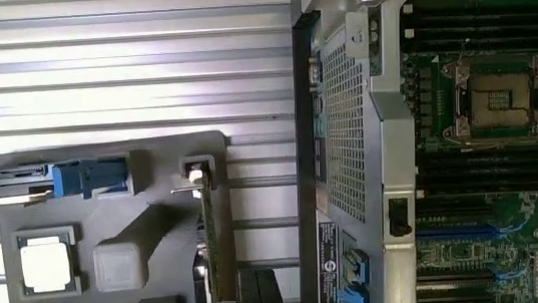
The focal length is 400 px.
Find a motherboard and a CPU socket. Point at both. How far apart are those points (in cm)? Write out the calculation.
Motherboard: pixel (474, 63), depth ≈ 34.2 cm
CPU socket: pixel (499, 101), depth ≈ 34.3 cm
Offset across the image ≈ 4.0 cm
Depth offset = 34.3 − 34.2 = 0.1 cm
Straight-line distance = √(offset across the image² + depth offset²) = √(4.0² + 0.1²) = 4.0 cm
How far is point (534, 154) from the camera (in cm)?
34.3
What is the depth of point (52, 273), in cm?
35.3
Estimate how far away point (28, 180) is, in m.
0.215
